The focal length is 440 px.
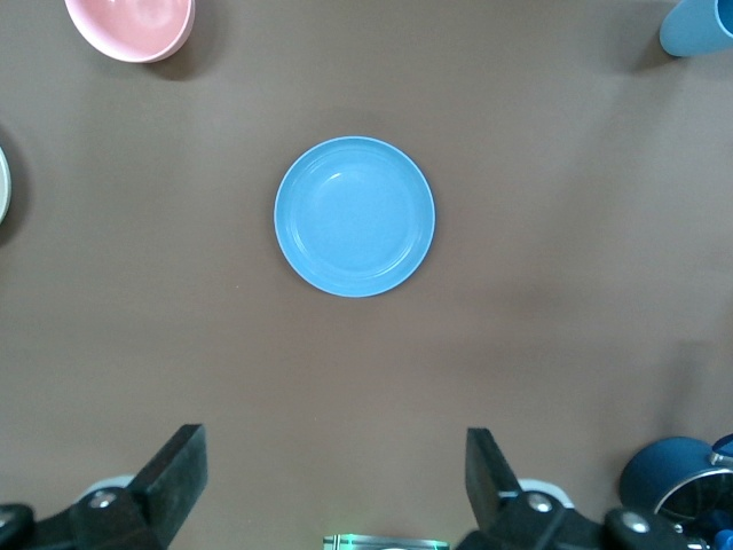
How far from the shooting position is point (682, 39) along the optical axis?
19.38 inches

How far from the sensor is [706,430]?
63.2cm

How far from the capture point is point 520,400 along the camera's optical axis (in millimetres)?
624

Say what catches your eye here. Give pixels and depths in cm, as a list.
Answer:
- blue plate [355, 218]: 56.5 cm

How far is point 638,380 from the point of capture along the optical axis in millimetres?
616

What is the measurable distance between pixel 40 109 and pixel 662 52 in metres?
0.758

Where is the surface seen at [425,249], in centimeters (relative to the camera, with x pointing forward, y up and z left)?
(56.1, 3.5, -7.1)

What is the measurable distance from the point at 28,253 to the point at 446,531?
717 millimetres

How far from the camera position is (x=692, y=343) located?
0.603 m

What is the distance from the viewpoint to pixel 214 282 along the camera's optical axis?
23.27 inches

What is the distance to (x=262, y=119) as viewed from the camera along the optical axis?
54.4cm

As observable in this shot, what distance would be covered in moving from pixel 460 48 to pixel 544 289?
320 mm

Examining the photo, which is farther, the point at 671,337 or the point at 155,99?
the point at 671,337

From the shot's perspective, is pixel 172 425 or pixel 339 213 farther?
pixel 172 425

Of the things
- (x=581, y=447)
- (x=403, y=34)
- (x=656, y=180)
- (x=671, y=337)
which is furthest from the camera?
(x=581, y=447)

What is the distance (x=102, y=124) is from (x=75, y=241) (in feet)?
0.516

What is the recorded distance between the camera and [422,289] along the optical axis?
59.0 cm

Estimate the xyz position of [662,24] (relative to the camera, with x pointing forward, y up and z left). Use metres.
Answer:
(0.514, 0.295, -0.343)
